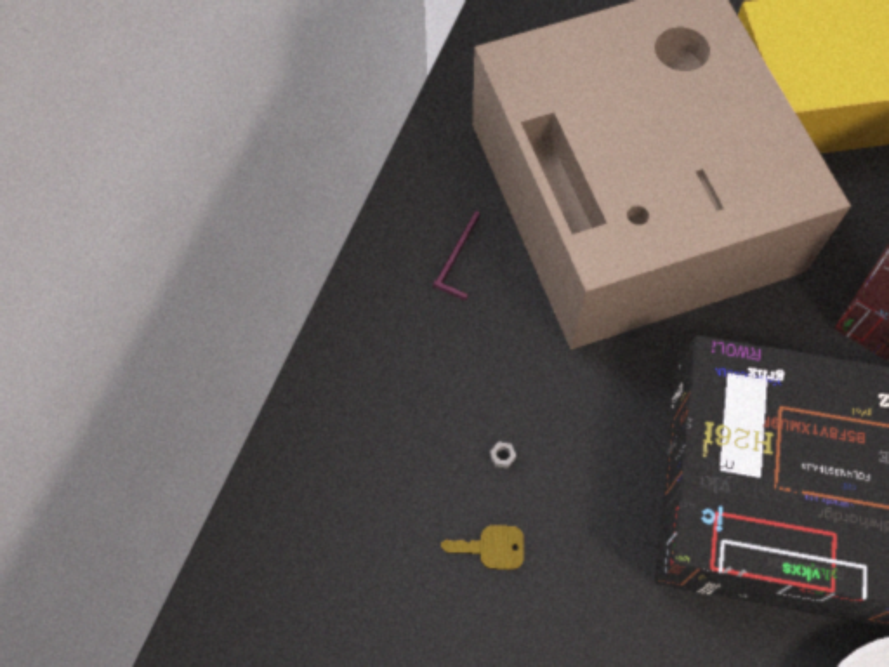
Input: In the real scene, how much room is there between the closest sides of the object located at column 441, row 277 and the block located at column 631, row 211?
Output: 1.9 centimeters
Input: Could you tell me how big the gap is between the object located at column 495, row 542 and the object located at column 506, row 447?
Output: 3.5 centimeters
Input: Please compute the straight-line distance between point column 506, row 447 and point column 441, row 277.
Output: 11.8 centimeters
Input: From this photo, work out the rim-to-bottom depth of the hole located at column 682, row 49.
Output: 2.0 centimeters
